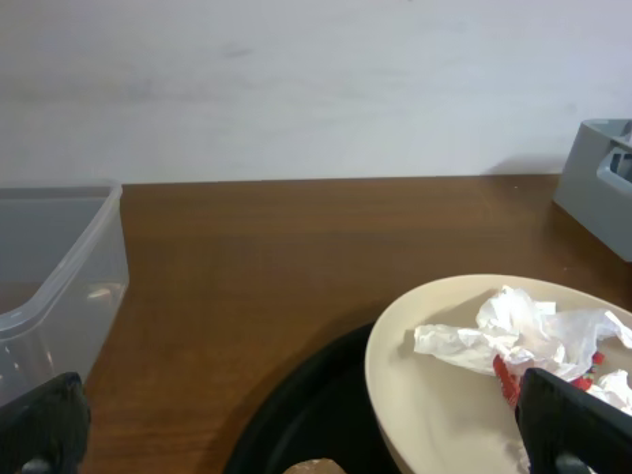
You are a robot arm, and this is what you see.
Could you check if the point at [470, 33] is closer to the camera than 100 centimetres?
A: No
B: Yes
B
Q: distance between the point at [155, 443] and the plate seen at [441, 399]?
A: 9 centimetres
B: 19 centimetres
B
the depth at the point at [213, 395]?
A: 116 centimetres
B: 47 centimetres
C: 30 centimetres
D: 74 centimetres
C
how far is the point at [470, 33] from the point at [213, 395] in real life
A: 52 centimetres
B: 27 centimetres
A
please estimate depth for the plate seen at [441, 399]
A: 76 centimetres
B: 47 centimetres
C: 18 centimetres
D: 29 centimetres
D
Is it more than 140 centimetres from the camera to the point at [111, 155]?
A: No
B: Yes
A
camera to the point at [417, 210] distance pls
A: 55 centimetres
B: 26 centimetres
A
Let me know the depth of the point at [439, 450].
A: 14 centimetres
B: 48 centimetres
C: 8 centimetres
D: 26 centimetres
D
